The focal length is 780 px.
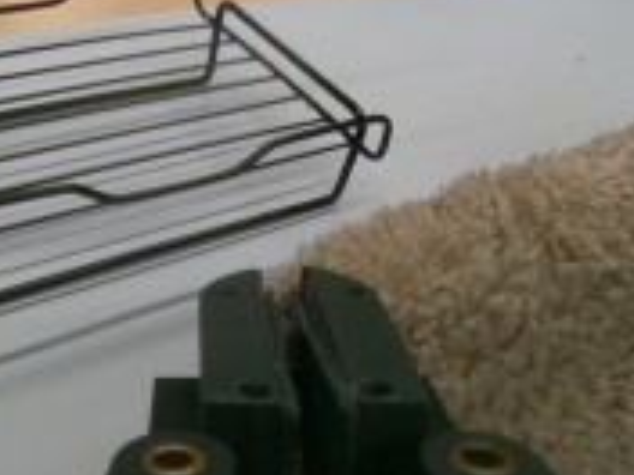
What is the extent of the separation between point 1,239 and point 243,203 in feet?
0.337

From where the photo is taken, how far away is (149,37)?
0.432m

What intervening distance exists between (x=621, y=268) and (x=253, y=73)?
320mm

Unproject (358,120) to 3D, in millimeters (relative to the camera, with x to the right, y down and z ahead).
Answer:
(16, -49, 343)

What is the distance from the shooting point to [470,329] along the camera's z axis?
0.112 meters

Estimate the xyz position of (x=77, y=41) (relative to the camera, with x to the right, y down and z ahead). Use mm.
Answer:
(-128, -105, 411)

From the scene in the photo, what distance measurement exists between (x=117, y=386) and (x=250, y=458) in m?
0.182

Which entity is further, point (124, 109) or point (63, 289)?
point (124, 109)

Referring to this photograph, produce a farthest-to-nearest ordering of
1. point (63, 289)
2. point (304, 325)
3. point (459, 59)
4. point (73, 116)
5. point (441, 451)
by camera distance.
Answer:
point (459, 59) > point (73, 116) > point (63, 289) > point (304, 325) > point (441, 451)

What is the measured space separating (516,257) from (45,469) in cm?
16.0

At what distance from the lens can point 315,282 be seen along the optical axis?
0.099 meters

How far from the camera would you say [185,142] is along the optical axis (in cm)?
36.1

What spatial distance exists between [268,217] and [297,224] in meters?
0.013

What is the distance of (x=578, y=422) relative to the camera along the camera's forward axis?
0.136 meters

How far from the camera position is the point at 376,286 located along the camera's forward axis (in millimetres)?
109

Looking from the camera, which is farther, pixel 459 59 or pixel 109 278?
pixel 459 59

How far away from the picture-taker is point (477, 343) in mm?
114

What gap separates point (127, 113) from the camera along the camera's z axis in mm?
369

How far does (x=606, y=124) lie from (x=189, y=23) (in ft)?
0.797

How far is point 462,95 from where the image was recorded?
461 mm

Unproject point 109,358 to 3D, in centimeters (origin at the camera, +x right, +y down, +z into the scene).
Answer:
(-7.0, 4.0, 25.4)

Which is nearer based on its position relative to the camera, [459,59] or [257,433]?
[257,433]

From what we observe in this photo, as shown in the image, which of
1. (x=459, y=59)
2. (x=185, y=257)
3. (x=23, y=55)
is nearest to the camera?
(x=185, y=257)
